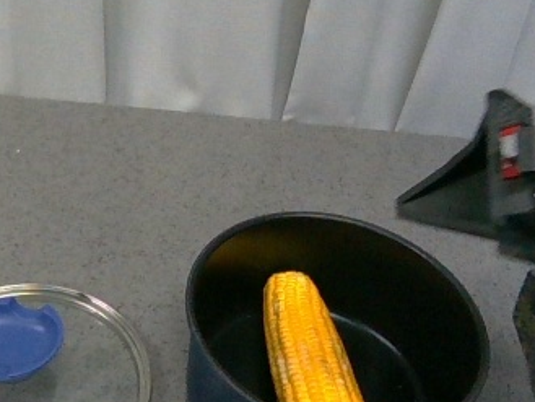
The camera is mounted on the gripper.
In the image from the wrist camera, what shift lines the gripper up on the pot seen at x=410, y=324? 14.1 cm to the right, 23.2 cm down
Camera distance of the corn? 36.7 cm
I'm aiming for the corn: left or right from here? Right
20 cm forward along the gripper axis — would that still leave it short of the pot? Yep
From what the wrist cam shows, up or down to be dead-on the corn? Down
